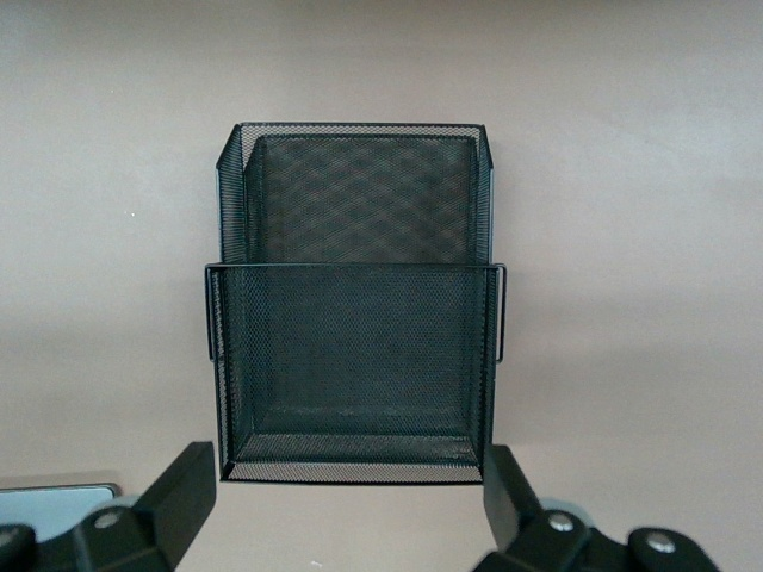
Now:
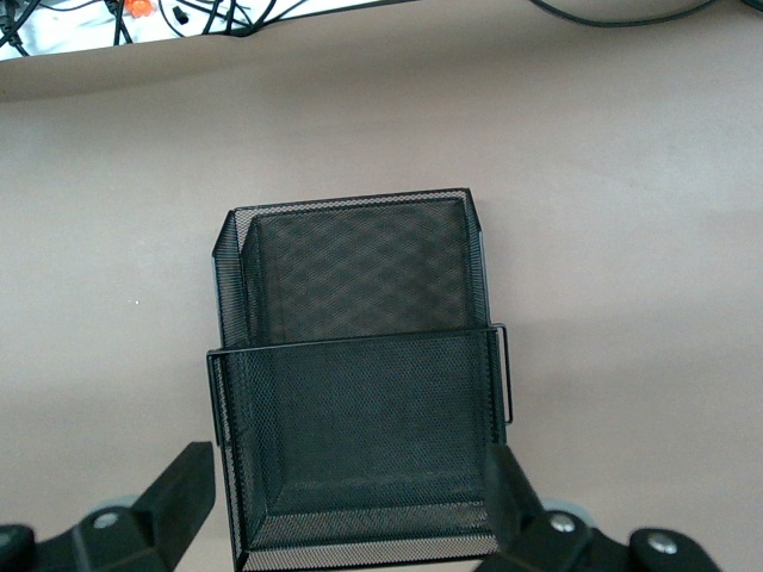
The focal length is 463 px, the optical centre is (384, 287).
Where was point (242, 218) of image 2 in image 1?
[248, 134]
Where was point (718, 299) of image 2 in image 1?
[714, 265]
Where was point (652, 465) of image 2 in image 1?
[627, 417]
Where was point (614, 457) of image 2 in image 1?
[592, 406]
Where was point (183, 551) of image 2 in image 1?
on the gripper
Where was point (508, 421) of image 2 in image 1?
[498, 359]
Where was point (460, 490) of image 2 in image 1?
[442, 424]
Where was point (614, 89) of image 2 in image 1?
[644, 37]
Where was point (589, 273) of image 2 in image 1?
[592, 226]
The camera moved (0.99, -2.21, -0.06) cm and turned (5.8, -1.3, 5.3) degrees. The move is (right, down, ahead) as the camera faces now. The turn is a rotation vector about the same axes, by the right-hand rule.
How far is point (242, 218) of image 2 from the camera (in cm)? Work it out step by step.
Same point in image 1: (248, 134)
Lens distortion: small
Corrected for the turn = (248, 134) rotated by (-5.8, 1.3, -5.3) degrees = (252, 197)
Parallax in y = 197 − 218 = -21 px
Pixels from centre = 197 − 287 = -90 px
Depth = (focal length × move down − pixels from centre × move ahead) ÷ parallax = (463 × (-2.21) − (-90) × (-0.06)) ÷ (-21) = (-1023.23 − 5.4) ÷ (-21) = -1028.63 ÷ (-21) = 49.0 cm
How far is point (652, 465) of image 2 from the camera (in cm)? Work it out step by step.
Same point in image 1: (627, 417)
Lens distortion: small
Corrected for the turn = (627, 417) rotated by (-5.8, 1.3, -5.3) degrees = (662, 446)
Parallax in y = 446 − 465 = -19 px
Pixels from centre = 446 − 287 = 159 px
Depth = (focal length × move down − pixels from centre × move ahead) ÷ parallax = (463 × (-2.21) − 159 × (-0.06)) ÷ (-19) = (-1023.23 − (-9.54)) ÷ (-19) = -1013.69 ÷ (-19) = 53.4 cm
